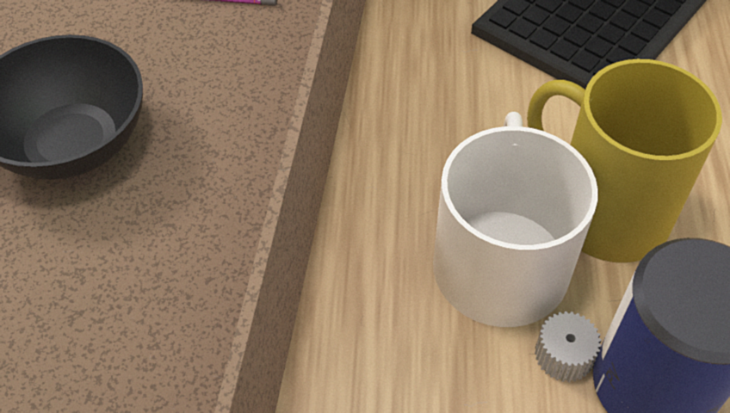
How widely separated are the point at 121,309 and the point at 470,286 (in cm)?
22.2

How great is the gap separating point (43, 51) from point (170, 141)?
114mm

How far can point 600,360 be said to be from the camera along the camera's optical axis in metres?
0.52

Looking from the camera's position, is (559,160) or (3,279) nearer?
(559,160)

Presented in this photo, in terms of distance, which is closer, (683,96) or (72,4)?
(683,96)

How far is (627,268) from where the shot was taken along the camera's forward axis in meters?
0.59

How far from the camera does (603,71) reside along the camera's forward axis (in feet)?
1.79

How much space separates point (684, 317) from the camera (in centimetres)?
44.4

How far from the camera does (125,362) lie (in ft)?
1.80

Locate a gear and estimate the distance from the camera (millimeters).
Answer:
(567, 347), 532 millimeters

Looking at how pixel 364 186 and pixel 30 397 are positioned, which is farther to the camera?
pixel 364 186

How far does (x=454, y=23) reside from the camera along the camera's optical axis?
2.394ft

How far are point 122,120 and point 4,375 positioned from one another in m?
0.20

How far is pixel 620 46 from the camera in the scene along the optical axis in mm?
690

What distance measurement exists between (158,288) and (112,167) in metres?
0.11

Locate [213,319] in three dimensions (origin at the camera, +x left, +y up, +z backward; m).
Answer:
(0.096, -0.072, -0.566)

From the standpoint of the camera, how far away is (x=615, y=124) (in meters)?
0.60

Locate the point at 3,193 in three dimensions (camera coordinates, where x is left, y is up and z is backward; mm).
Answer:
(254, 9, -626)

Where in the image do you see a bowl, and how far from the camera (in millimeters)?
[65, 105], 668 millimeters
